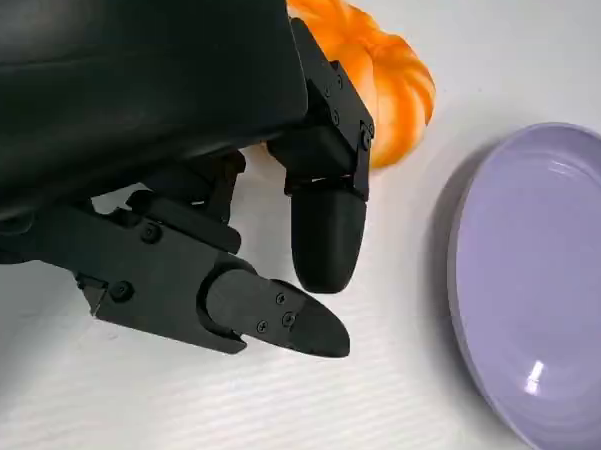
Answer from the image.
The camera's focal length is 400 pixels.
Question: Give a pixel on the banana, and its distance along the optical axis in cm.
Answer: Not in frame

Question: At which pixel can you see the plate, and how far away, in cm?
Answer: [548, 281], 24 cm

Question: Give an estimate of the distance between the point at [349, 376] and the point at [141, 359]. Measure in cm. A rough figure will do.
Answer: 10

